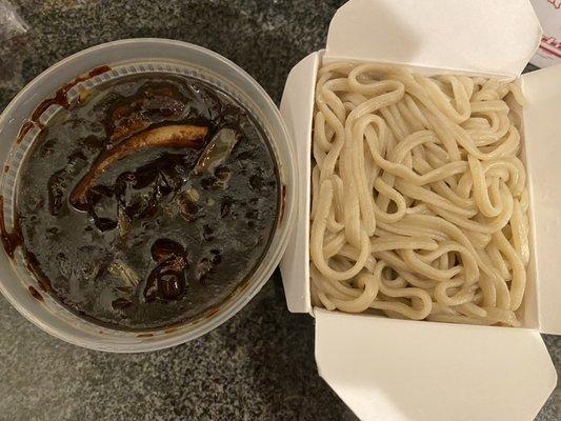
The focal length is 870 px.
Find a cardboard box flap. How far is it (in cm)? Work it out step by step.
Pixel: (303, 141)
Opposite edges: (297, 312), (303, 59)
Span in pixels = sqrt((303 - 297)^2 + (312 - 59)^2) = 253 px
Physical span: about 9.9 cm
Depth = focal length * physical span / span in pixels = 870 * 9.9 / 253 = 34.0 cm
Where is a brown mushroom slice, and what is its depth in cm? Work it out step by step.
Pixel: (135, 145)
Opposite edges: (71, 193), (206, 127)
Span in pixels = sqrt((206 - 71)^2 + (193 - 127)^2) = 150 px
Physical span: about 5.6 cm
Depth = focal length * physical span / span in pixels = 870 * 5.6 / 150 = 32.5 cm
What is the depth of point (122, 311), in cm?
32.4
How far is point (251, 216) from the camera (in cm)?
32.7
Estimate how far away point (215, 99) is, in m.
0.34
